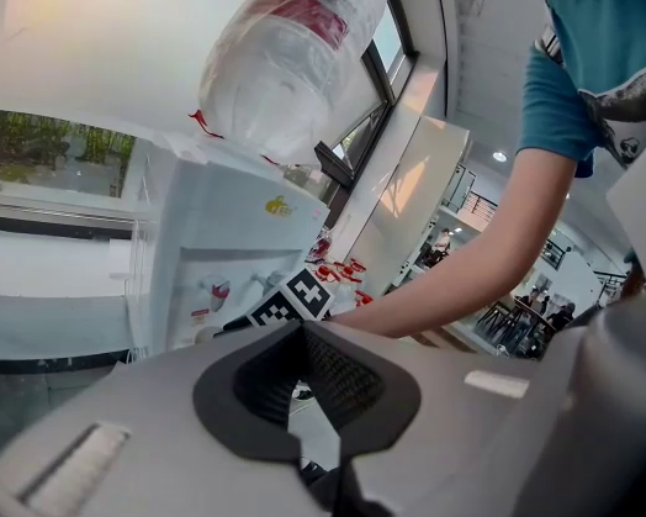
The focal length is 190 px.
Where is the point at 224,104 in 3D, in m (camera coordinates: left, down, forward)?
(0.128, -0.206, 0.177)

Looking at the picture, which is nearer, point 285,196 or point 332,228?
point 285,196

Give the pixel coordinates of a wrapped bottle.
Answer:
(290, 43)

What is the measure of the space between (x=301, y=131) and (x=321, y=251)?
109.5 centimetres

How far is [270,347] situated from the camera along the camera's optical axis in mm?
80

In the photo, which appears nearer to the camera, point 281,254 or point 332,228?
point 281,254

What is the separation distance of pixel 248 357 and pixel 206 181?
0.163 m

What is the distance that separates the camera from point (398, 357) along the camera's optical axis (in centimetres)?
7.3

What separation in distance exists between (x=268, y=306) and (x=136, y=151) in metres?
0.742

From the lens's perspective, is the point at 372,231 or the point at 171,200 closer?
the point at 171,200

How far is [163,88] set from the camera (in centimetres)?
33.4

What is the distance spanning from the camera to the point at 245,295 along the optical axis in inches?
14.36

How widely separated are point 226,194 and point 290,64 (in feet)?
0.641

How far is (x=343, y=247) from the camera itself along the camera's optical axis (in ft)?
5.307

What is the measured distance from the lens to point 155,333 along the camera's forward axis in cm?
20.1

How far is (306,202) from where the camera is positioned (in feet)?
0.939

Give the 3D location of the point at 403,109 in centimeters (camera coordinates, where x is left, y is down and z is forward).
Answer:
(-74.5, -126.0, 126.7)

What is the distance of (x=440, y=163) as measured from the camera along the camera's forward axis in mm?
1200
